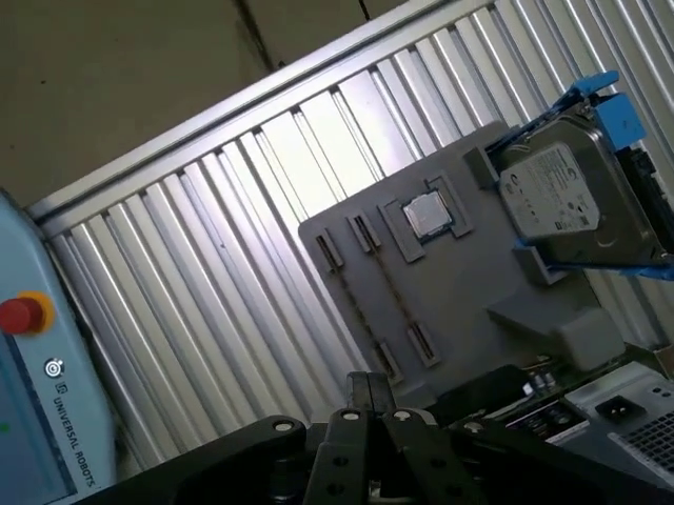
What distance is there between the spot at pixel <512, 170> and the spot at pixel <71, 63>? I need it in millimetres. 1236 millimetres.
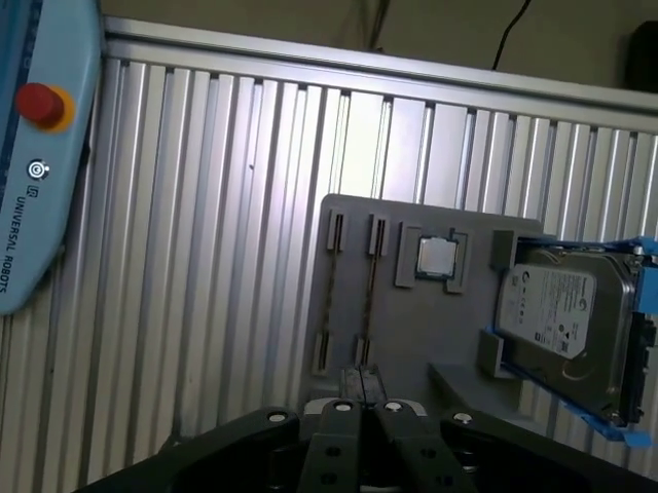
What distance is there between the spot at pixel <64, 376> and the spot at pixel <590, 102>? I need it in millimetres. 551 millimetres.
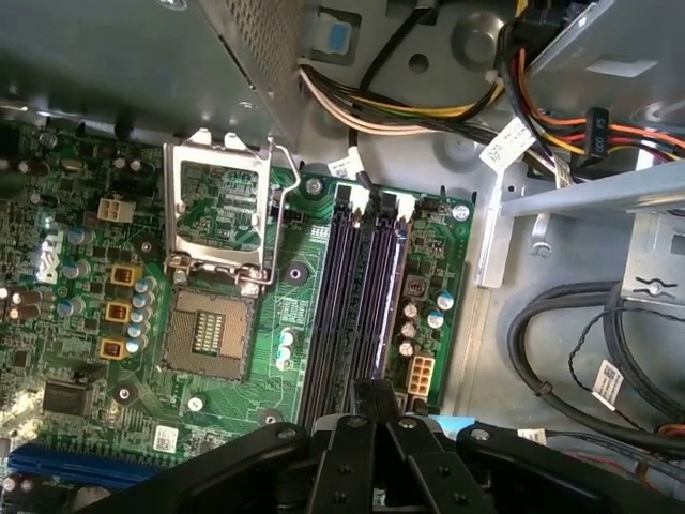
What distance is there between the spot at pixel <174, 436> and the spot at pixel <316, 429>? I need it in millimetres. 130 millimetres.
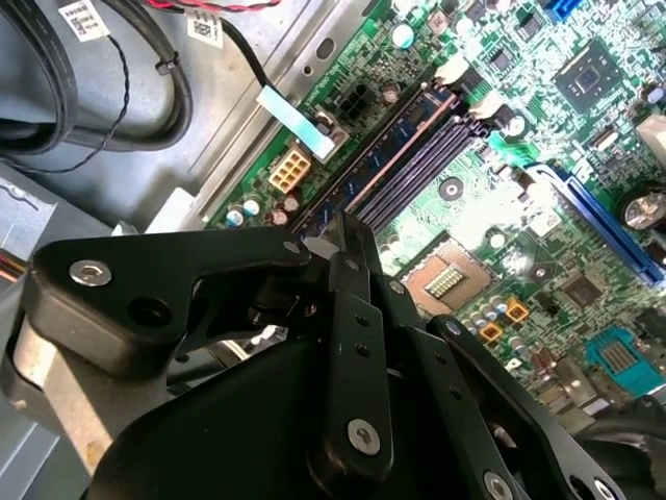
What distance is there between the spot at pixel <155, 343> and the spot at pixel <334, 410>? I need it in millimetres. 30 millimetres.
